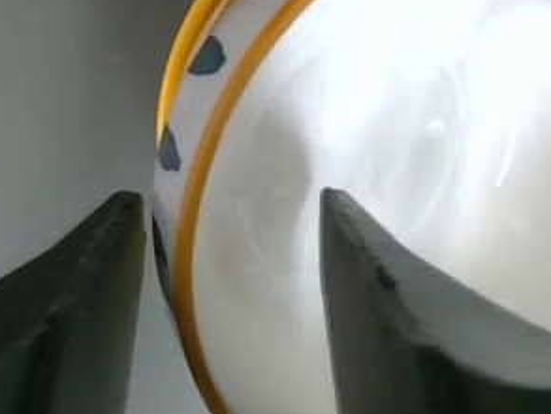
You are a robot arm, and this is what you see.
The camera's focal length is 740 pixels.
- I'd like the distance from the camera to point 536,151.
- Depth: 0.160 m.
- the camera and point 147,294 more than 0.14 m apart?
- Yes
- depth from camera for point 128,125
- It's about 0.222 m away.
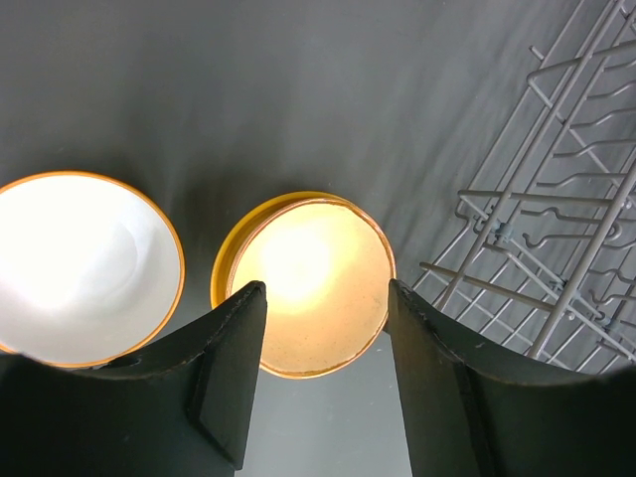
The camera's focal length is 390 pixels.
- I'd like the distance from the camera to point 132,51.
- Depth: 0.250 m.
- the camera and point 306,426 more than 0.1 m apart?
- Yes
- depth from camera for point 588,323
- It's about 0.376 m away.
